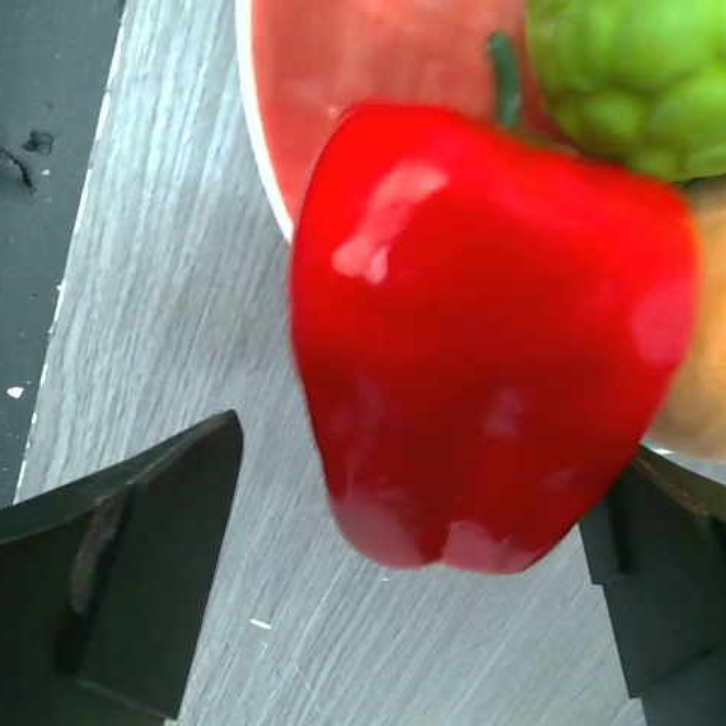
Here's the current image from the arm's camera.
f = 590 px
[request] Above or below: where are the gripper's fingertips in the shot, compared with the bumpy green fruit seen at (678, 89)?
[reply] Below.
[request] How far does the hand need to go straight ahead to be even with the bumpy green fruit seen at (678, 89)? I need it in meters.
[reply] About 0.010 m.
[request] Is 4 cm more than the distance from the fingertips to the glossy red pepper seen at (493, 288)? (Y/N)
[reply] N.
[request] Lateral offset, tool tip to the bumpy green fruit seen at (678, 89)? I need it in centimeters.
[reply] 4.4 cm to the right.
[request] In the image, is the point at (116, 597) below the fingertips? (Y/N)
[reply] Y.
